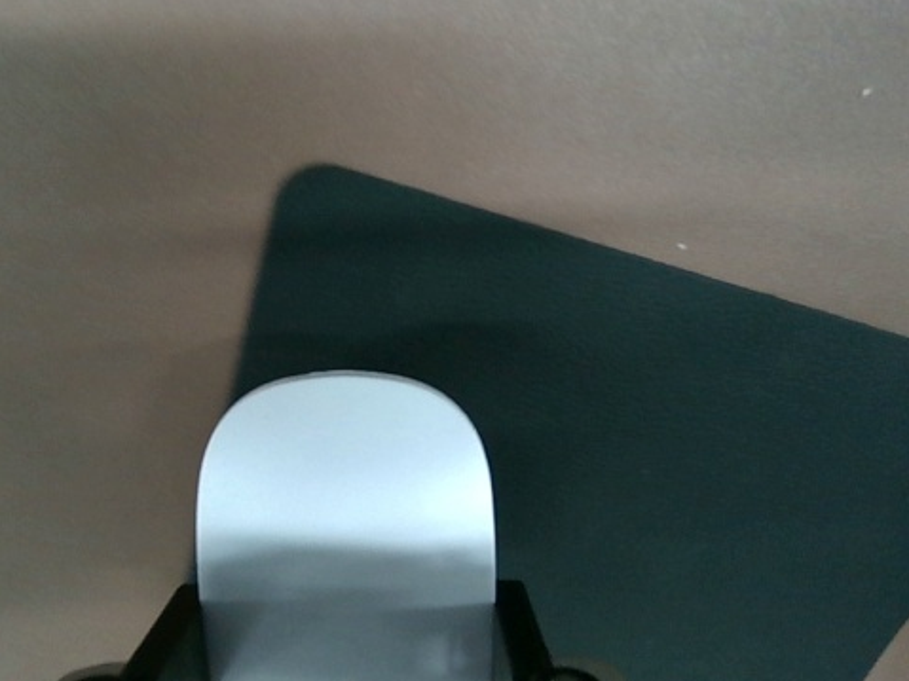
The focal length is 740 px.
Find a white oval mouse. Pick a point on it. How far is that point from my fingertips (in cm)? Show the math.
Where the fingertips would meet: pixel (352, 616), depth ~ 16.4 cm
White oval mouse: pixel (344, 520), depth ~ 14.5 cm
Forward = object depth - fingertip depth = 14.5 - 16.4 = -1.9 cm
Right of the fingertips ~ 0.0 cm
Down from the fingertips ~ -2.6 cm
Straight-line distance = sqrt(forward**2 + right**2 + down**2) = sqrt((-1.9)**2 + 0.0**2 + (-2.6)**2) = 3.2 cm
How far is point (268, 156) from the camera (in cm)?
16.2
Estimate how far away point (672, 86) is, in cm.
16.0
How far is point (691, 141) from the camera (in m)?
0.17
